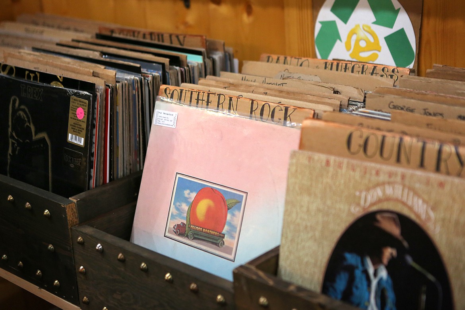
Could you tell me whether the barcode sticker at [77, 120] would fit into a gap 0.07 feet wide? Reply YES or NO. NO
